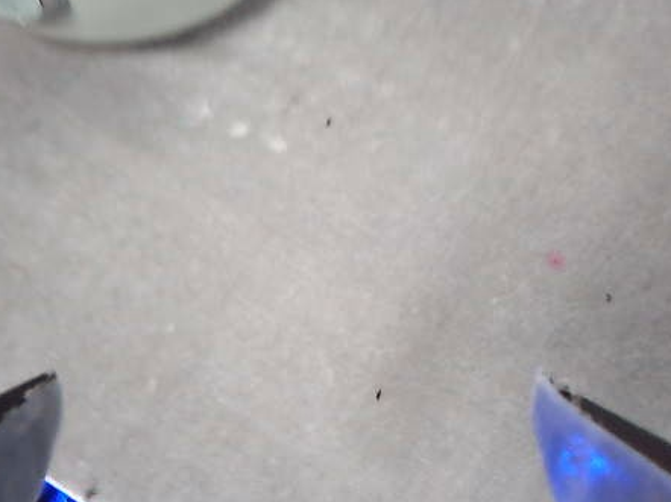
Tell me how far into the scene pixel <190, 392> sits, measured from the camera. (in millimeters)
It's about 380 mm away.

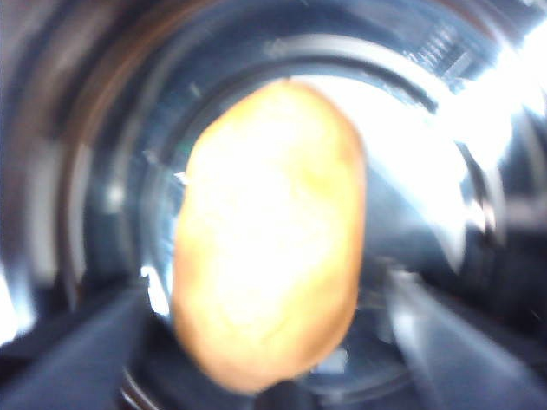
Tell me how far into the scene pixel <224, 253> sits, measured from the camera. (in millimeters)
It's about 97 mm away.

